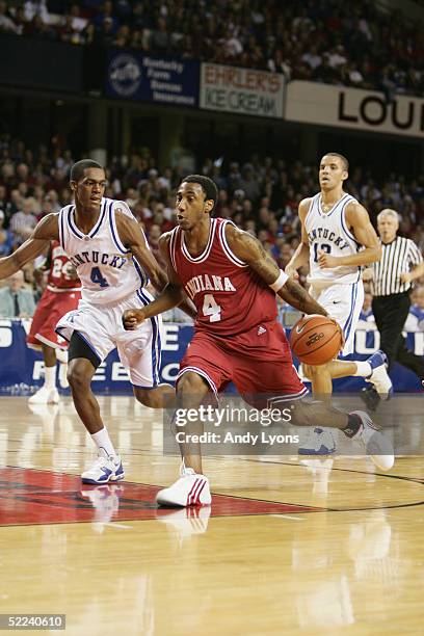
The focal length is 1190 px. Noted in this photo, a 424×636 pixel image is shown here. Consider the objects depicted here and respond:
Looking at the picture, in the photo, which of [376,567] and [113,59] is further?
[113,59]

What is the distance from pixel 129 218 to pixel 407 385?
11.1 metres

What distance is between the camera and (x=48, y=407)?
1260 centimetres

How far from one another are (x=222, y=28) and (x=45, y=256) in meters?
11.5

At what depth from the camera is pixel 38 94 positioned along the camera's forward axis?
2225cm

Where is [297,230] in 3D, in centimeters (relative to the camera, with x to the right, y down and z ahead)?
(162, -166, 2259)

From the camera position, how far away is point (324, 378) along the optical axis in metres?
8.74

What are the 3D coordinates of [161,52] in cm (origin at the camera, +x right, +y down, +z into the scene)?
(-97, -511, 2295)

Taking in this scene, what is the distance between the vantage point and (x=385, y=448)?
7.44 metres

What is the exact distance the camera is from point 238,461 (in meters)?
8.18

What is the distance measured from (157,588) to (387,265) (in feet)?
28.9

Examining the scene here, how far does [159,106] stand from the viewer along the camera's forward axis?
23.4m

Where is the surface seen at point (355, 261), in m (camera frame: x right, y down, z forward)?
(1.07, -0.42, 8.84)

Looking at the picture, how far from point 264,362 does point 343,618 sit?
293 cm

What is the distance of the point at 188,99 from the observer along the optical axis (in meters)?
23.5

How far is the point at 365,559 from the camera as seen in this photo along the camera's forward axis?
4.68 metres

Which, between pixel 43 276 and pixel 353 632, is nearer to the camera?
pixel 353 632

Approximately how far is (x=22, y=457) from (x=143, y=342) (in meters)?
1.47

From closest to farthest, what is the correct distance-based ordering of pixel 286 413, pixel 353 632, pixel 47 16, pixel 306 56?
1. pixel 353 632
2. pixel 286 413
3. pixel 47 16
4. pixel 306 56

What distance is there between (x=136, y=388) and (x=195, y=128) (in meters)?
21.2

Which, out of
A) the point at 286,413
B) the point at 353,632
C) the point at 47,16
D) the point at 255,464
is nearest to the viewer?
the point at 353,632

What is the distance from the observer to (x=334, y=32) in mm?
27562

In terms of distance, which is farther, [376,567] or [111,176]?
[111,176]
